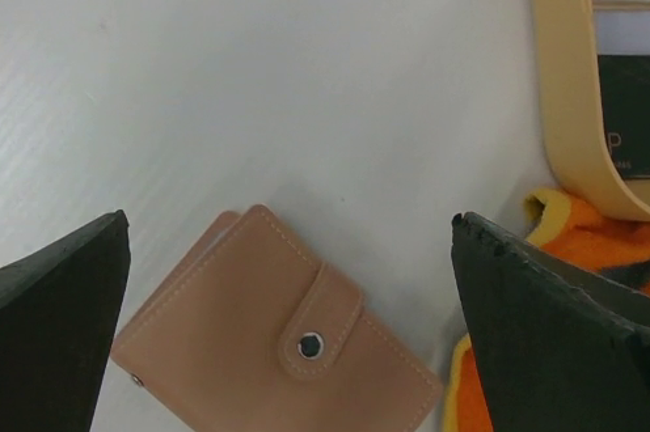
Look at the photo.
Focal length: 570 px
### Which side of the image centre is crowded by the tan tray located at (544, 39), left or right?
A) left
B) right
B

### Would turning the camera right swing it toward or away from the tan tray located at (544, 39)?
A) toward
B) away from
A

